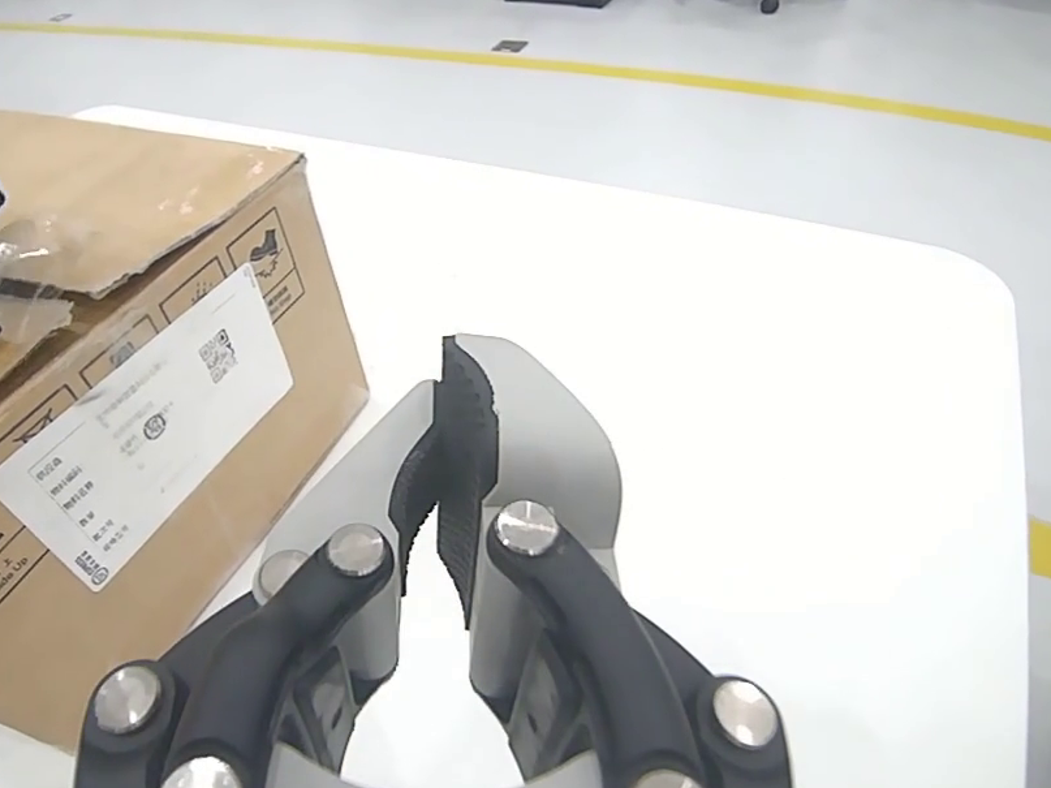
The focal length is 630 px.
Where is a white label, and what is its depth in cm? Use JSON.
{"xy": [93, 487], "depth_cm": 23.2}
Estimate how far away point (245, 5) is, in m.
3.106
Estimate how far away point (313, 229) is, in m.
0.296
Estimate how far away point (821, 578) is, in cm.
28.8
